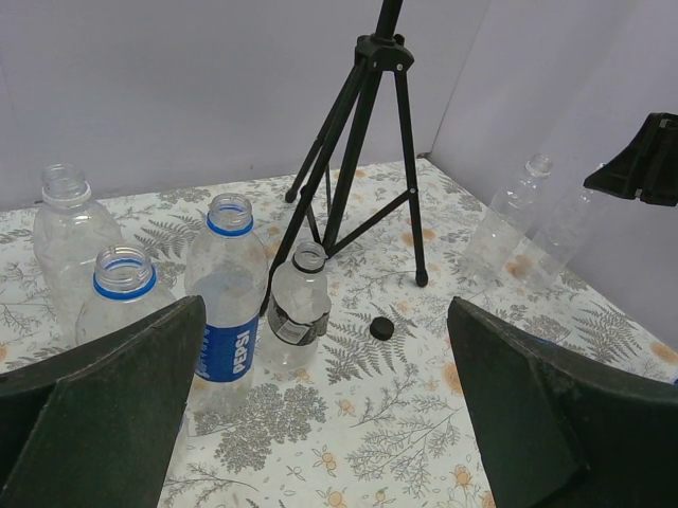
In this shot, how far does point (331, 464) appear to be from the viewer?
0.39 meters

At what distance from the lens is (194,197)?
0.66 m

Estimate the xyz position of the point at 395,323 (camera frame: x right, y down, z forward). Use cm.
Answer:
(8.5, 8.6, 54.4)

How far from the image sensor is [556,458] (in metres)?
0.08

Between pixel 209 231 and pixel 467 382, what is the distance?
0.20m

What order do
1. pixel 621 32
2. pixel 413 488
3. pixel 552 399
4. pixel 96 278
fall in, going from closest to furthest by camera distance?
1. pixel 552 399
2. pixel 96 278
3. pixel 413 488
4. pixel 621 32

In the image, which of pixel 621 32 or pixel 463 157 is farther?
pixel 463 157

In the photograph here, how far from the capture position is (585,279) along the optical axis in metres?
0.76

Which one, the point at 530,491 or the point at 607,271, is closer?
the point at 530,491

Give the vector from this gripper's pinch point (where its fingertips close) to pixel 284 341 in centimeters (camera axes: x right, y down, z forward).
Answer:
(-4.5, 6.6, 27.1)

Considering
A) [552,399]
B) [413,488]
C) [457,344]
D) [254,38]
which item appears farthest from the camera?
[254,38]

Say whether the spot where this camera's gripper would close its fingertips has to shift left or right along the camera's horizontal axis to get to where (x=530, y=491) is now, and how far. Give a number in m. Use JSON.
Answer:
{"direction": "right", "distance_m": 0.045}

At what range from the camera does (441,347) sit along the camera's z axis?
530 mm

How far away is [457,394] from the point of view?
481 mm

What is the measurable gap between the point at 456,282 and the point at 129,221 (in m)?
0.49

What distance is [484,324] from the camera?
4.66 inches

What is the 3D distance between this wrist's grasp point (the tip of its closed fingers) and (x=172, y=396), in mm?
58

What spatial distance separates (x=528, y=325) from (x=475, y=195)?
1.306ft

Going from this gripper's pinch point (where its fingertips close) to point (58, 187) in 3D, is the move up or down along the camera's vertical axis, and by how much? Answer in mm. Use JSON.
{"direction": "up", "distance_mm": 69}

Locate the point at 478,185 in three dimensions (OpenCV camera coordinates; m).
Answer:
(0.322, -0.158, 0.905)

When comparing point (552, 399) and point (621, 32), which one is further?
point (621, 32)

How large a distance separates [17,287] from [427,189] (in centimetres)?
69.0

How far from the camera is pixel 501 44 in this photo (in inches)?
31.12

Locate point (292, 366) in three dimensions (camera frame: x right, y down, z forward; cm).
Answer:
(-4.1, 11.9, 45.4)

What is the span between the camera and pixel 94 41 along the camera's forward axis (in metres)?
0.49

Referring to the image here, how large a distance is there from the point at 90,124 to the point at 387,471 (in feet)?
1.82

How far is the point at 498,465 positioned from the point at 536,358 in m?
0.04
